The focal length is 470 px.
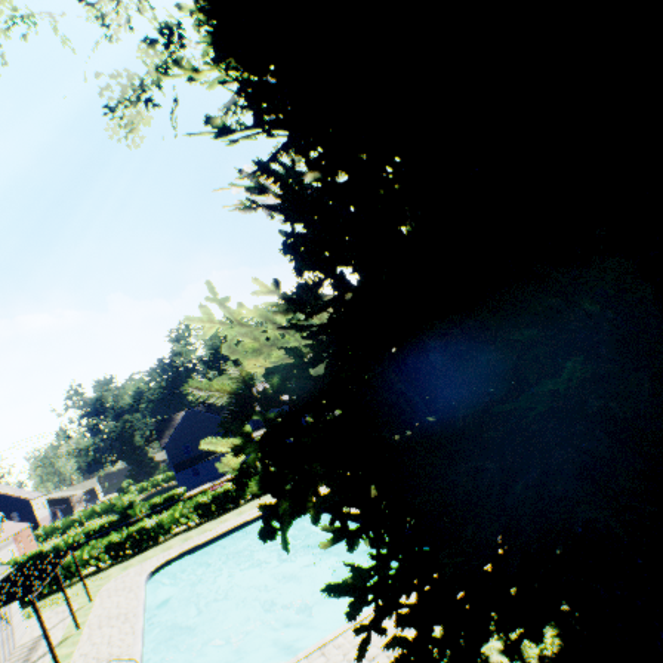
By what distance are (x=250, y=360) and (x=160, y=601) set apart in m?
24.7

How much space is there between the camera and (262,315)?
872 cm

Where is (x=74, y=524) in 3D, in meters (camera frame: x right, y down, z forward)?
(-40.02, 30.66, 73.77)

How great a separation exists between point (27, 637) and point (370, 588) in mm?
26800

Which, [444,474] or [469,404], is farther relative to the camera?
[444,474]

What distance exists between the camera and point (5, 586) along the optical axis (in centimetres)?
2082

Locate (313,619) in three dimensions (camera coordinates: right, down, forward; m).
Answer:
(-0.70, 11.66, 18.09)

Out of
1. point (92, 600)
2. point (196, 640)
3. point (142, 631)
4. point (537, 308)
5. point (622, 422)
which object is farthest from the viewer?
point (92, 600)

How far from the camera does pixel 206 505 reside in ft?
121

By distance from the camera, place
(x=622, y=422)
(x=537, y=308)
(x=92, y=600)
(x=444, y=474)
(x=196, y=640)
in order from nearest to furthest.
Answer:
1. (x=622, y=422)
2. (x=537, y=308)
3. (x=444, y=474)
4. (x=196, y=640)
5. (x=92, y=600)

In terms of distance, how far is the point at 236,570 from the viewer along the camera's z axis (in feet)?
96.5

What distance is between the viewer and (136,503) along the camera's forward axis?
51312 mm

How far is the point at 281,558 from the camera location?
29.4m

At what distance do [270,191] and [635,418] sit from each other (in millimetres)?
6444

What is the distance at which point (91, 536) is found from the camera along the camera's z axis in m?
48.1

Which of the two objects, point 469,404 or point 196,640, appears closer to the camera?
point 469,404

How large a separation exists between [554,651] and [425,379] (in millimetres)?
5984

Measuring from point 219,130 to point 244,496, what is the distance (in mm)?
34590

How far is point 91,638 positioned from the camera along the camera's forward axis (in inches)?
756

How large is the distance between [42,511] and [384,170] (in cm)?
9278

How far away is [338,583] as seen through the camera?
17.3ft

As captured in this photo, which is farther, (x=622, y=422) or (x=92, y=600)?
(x=92, y=600)

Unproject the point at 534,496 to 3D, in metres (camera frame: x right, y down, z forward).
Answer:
(2.06, 1.68, 4.53)
